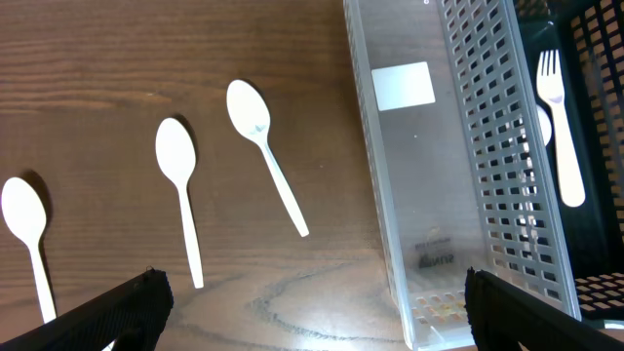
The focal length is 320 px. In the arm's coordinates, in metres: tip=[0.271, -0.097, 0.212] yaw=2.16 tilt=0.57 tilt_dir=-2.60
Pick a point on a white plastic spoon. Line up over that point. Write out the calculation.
White plastic spoon: at (22, 206)
Where the gripper would land: (305, 235)
Gap right in the picture ≈ -0.278 m
Gap up in the picture ≈ 0.025 m
Picture right, in the arm's axes = (cos(yaw), sin(yaw)) = (cos(2.16), sin(2.16)) = (-0.556, 0.831)
Picture up, in the arm's axes = (-sin(yaw), cos(yaw)) = (-0.831, -0.556)
Move = gap right * picture right + gap up * picture up = -0.278 * (-0.556, 0.831) + 0.025 * (-0.831, -0.556) = (0.134, -0.245) m
Target = tip + move = (0.271, -0.097) + (0.134, -0.245) = (0.405, -0.342) m
Length of the move = sqrt(0.134^2 + (-0.245)^2) = 0.279 m
Lined up already (within 0.02 m)? 0.279 >= 0.02, so no
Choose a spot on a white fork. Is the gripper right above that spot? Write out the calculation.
White fork: at (551, 92)
Where the gripper would land: (305, 235)
Gap right in the picture ≈ 0.250 m
Gap up in the picture ≈ 0.148 m
Picture right, in the arm's axes = (cos(yaw), sin(yaw)) = (cos(2.16), sin(2.16)) = (-0.556, 0.831)
Picture up, in the arm's axes = (-sin(yaw), cos(yaw)) = (-0.831, -0.556)
Move = gap right * picture right + gap up * picture up = 0.250 * (-0.556, 0.831) + 0.148 * (-0.831, -0.556) = (-0.262, 0.125) m
Target = tip + move = (0.271, -0.097) + (-0.262, 0.125) = (0.009, 0.028) m
Length of the move = sqrt((-0.262)^2 + 0.125^2) = 0.290 m
Lined up (within 0.02 m)? 0.290 >= 0.02, so no
